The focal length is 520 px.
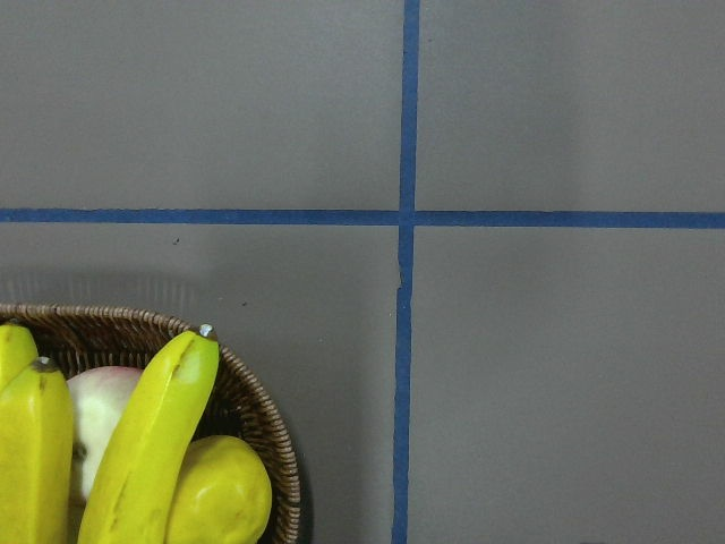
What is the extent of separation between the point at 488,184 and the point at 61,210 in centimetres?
29.8

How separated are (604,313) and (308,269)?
19.3cm

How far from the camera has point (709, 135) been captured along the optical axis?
322 millimetres

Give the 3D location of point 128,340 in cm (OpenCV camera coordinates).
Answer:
(-15.5, 4.6, 34.6)

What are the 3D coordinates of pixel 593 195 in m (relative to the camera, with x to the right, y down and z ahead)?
(0.145, -0.047, 0.331)

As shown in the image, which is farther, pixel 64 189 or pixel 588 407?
pixel 64 189

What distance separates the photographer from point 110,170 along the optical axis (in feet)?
1.206

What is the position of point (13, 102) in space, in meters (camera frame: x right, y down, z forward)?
(-0.253, -0.121, 0.375)

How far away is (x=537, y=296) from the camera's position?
0.337 metres

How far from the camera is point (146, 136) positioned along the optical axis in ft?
1.195

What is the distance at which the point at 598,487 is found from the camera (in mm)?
336

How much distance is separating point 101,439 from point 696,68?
0.414 m

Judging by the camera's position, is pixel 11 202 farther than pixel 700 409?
Yes

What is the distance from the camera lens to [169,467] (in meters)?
0.266

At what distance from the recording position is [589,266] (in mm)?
332

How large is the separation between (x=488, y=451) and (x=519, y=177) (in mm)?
179

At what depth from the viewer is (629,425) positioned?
33.3 centimetres

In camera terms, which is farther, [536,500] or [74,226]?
[74,226]

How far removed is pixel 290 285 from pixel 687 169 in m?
0.262

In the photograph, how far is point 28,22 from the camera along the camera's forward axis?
0.373 meters

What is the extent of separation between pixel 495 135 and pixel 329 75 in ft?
0.383
